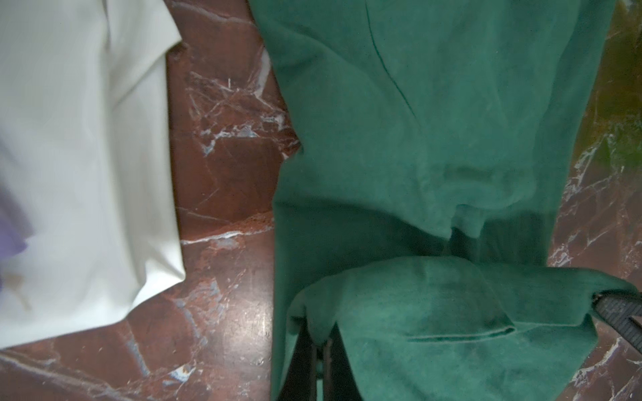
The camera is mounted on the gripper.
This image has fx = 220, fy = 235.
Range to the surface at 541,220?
It's 177 millimetres away.
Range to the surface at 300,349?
It's 73 millimetres away.
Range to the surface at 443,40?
It's 128 millimetres away.
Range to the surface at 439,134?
It's 133 millimetres away.
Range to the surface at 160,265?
It's 113 millimetres away.
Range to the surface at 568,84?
It's 157 millimetres away.
